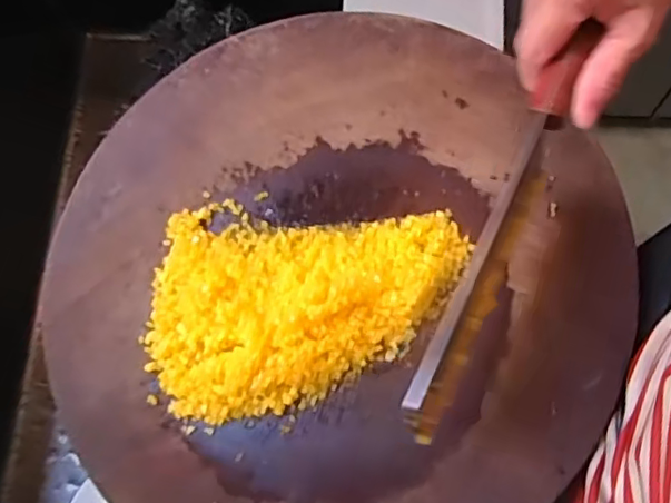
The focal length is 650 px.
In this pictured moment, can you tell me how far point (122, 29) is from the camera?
77.7 cm

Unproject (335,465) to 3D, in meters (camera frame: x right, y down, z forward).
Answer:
(0.001, 0.125, 0.387)

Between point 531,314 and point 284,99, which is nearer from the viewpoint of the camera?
point 531,314

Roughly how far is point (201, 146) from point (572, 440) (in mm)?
304

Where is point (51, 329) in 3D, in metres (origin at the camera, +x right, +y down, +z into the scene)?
(-0.176, 0.048, 0.432)

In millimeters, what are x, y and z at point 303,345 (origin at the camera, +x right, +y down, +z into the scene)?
(-18, 55, 390)

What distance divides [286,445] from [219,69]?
10.18 inches

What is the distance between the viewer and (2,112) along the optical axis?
0.813m

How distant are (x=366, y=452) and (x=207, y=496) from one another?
0.099 m

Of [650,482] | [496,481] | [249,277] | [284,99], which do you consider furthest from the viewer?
[284,99]

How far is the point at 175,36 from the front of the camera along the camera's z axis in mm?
711

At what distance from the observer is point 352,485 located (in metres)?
0.386

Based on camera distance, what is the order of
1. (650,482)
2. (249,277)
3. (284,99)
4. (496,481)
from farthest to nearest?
(284,99) > (249,277) > (496,481) > (650,482)

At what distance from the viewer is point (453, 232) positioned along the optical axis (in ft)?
1.325

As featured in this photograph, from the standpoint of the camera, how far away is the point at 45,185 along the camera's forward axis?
2.778 feet

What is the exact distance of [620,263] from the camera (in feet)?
1.310

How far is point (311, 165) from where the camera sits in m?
0.439

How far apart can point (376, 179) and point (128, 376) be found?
198mm

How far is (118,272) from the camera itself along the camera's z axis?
44.1cm

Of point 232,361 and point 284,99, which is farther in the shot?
point 284,99

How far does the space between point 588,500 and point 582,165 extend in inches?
8.04

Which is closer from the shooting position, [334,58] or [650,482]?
[650,482]

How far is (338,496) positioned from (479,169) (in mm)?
219
